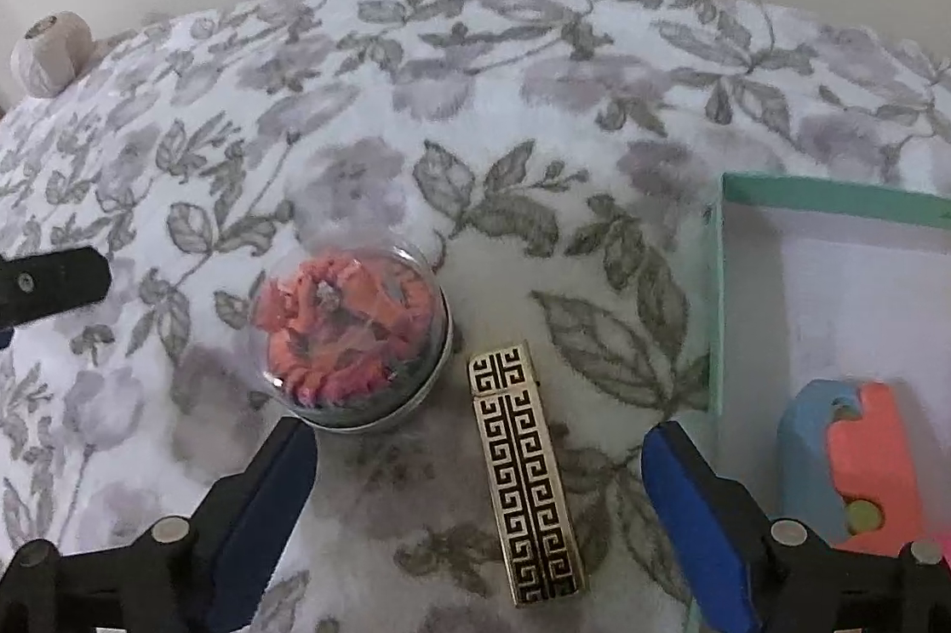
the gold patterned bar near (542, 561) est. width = 0.019 m
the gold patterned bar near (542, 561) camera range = 0.126 m
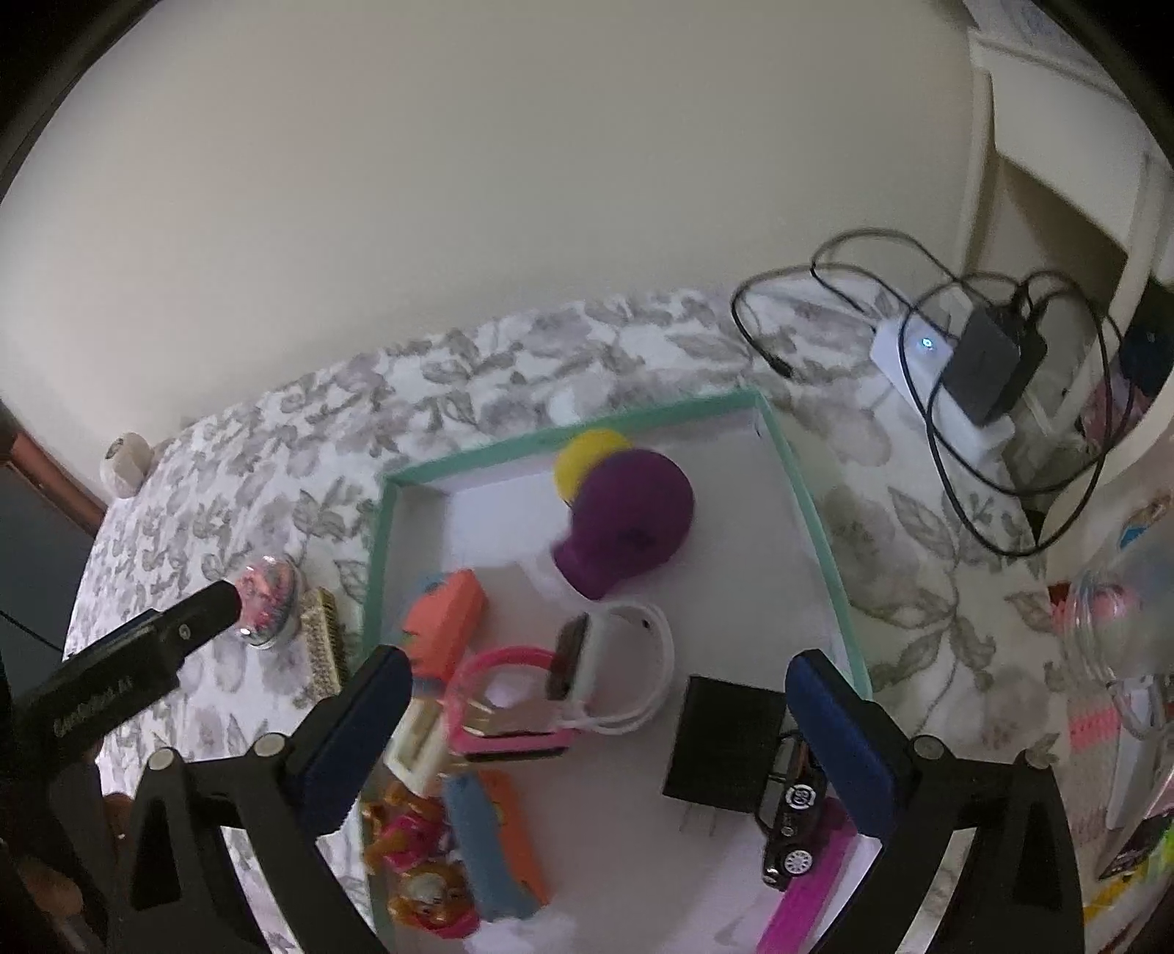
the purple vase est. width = 0.069 m
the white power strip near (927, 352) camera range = 0.221 m
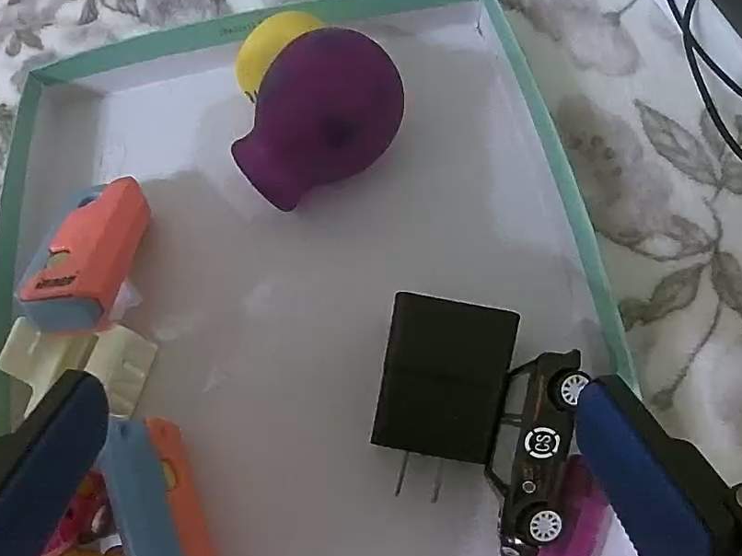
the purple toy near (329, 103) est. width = 0.068 m
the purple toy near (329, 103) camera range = 0.194 m
